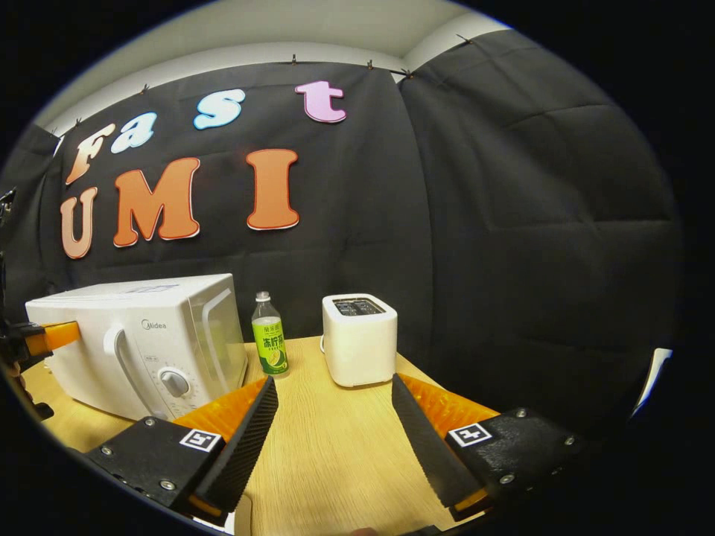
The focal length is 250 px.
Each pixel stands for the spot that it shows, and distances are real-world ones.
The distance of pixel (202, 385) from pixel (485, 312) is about 0.708 m.
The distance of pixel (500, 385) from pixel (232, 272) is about 0.903 m.
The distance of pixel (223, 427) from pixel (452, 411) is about 0.109 m.
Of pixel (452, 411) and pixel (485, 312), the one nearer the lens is pixel (452, 411).
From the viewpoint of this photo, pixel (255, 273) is 0.657 m away.
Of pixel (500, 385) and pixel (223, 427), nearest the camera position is pixel (223, 427).
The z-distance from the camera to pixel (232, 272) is 0.634 m.
